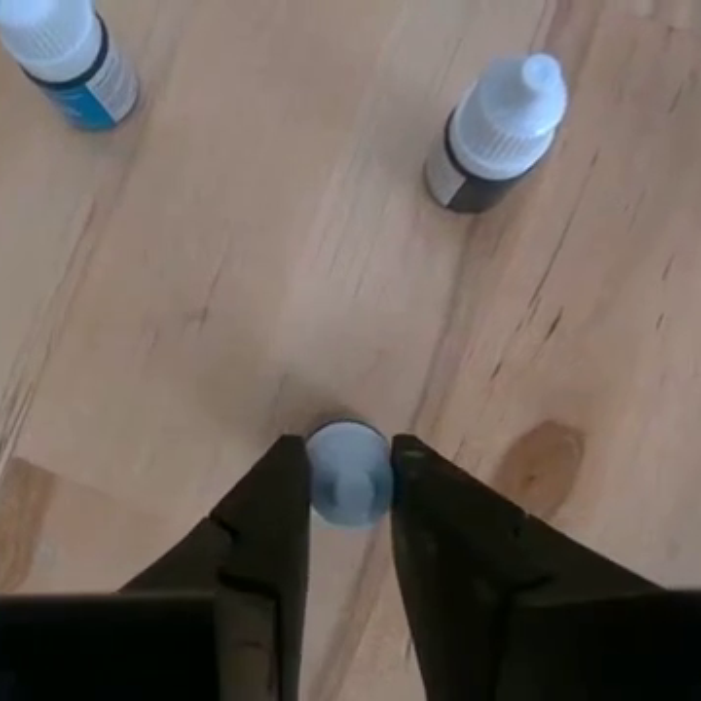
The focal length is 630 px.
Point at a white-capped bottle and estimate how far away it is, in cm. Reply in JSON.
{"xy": [505, 117], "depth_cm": 10.0}
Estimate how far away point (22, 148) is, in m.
0.14
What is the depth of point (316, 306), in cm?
14.1
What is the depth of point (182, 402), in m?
0.14
